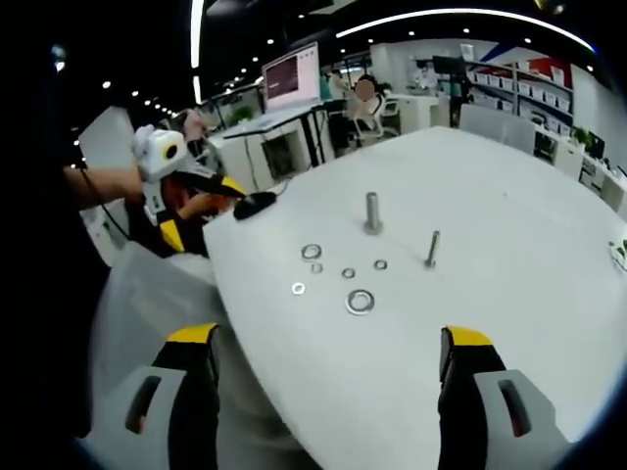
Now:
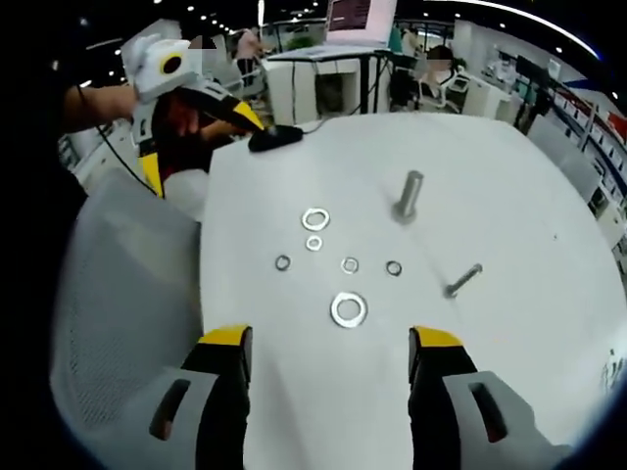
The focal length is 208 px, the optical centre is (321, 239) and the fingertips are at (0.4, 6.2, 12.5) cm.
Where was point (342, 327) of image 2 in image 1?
[359, 315]
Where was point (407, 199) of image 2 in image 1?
[372, 215]
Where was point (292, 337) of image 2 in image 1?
[324, 336]
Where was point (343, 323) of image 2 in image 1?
[359, 312]
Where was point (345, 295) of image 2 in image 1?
[353, 293]
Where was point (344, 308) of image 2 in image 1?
[355, 302]
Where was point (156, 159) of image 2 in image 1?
[174, 224]
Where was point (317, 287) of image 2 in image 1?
[330, 296]
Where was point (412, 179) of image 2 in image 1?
[370, 198]
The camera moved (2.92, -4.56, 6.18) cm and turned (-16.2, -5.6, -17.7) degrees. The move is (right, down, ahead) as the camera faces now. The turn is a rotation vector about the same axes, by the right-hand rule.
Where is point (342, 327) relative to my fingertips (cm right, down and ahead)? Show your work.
Match in image 1: (359, 315)
Lens distortion: small
Without the rotation = (359, 315) rotated by (16.2, 5.6, 17.7) degrees = (362, 265)
Shift in y = 265 - 327 = -62 px
Pixels from centre = 265 - 239 = 26 px
Depth = (focal length * move down - pixels from centre * move ahead) / shift = (208 * (-4.56) - 26 * 6.18) / (-62) = (-948.48 - 160.68) / (-62) = -1109.16 / (-62) = 17.9 cm
Right of the camera: about 1.9 cm
Down from the camera: about 8.1 cm
From the fingertips = (right, down, depth) - fingertips = (1.9, 8.1, 17.9) - (0.4, 6.2, 12.5) = (1.5, 1.9, 5.4) cm
Would the fingertips close on that exact spot? no
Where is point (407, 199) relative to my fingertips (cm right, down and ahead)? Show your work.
Match in image 1: (372, 215)
Lens distortion: too large to triangulate
Estimated depth: about 21.6 cm
Right of the camera: about 9.6 cm
Down from the camera: about -4.5 cm
From the fingertips = (right, down, depth) - fingertips = (9.6, -4.5, 21.6) - (0.4, 6.2, 12.5) = (9.2, -10.7, 9.1) cm
Would the fingertips close on that exact spot? no
